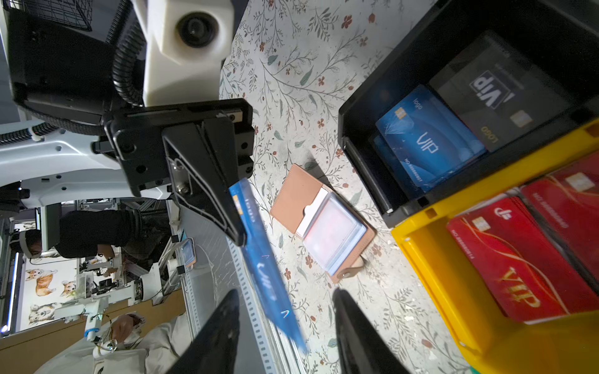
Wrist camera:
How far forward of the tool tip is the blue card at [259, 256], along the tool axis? 25mm
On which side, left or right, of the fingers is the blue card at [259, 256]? left
